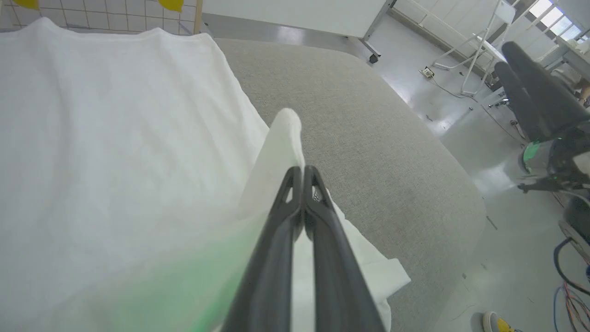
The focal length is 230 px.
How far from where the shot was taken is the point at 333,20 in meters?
1.277

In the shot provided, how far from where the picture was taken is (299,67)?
0.400 m

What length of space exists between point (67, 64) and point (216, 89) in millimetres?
139

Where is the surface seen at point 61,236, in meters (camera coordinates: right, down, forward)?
(-0.145, 0.050, 0.135)

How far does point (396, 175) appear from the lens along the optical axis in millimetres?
340

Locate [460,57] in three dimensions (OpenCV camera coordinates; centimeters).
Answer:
(197.1, -117.5, 259.3)

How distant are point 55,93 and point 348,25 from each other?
4.888 feet

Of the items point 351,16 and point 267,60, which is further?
point 351,16

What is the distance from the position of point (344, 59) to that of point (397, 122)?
0.661 feet

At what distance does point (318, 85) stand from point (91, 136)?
31.2 cm

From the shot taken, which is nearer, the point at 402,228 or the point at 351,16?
the point at 402,228

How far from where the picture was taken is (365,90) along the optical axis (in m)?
0.468

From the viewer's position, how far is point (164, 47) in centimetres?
27.8

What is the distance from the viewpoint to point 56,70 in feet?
0.645

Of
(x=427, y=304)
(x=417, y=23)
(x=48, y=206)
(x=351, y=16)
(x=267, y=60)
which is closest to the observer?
(x=48, y=206)

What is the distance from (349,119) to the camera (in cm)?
36.6

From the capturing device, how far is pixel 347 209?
0.848ft
